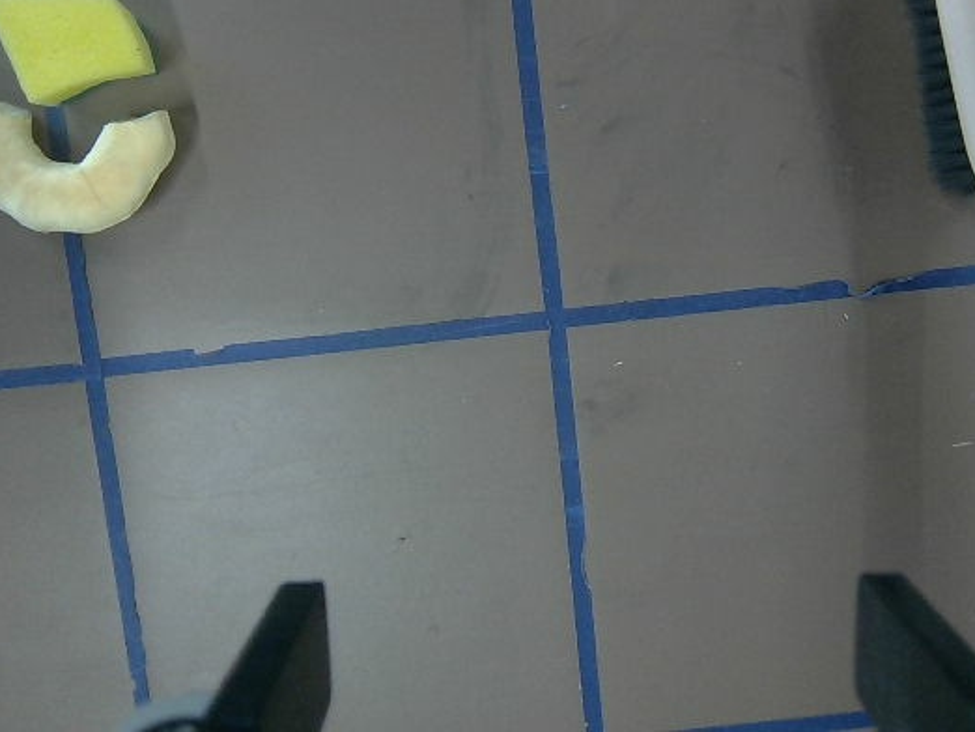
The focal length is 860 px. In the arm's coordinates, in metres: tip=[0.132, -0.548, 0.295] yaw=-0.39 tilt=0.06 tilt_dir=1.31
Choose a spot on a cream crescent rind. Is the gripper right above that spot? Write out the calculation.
Cream crescent rind: pixel (64, 170)
Where the gripper would land: (552, 374)
Error right in the picture ~ -0.240 m
Error up in the picture ~ 0.108 m
Picture right, in the arm's axes = (cos(yaw), sin(yaw)) = (cos(-0.39), sin(-0.39)) = (0.925, -0.380)
Picture up, in the arm's axes = (-sin(yaw), cos(yaw)) = (0.380, 0.925)
Move = error right * picture right + error up * picture up = -0.240 * (0.925, -0.380) + 0.108 * (0.380, 0.925) = (-0.181, 0.191) m
New position = tip + move = (0.132, -0.548) + (-0.181, 0.191) = (-0.049, -0.357) m
Distance to move = sqrt((-0.181)**2 + 0.191**2) = 0.263 m
Lined up (within 0.02 m)? 0.263 >= 0.02, so no
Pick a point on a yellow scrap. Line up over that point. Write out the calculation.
Yellow scrap: pixel (70, 43)
Where the gripper would land: (552, 374)
Error right in the picture ~ -0.232 m
Error up in the picture ~ 0.168 m
Picture right, in the arm's axes = (cos(yaw), sin(yaw)) = (cos(-0.39), sin(-0.39)) = (0.925, -0.380)
Picture up, in the arm's axes = (-sin(yaw), cos(yaw)) = (0.380, 0.925)
Move = error right * picture right + error up * picture up = -0.232 * (0.925, -0.380) + 0.168 * (0.380, 0.925) = (-0.151, 0.244) m
New position = tip + move = (0.132, -0.548) + (-0.151, 0.244) = (-0.019, -0.304) m
Distance to move = sqrt((-0.151)**2 + 0.244**2) = 0.287 m
Lined up already (within 0.02 m)? 0.287 >= 0.02, so no
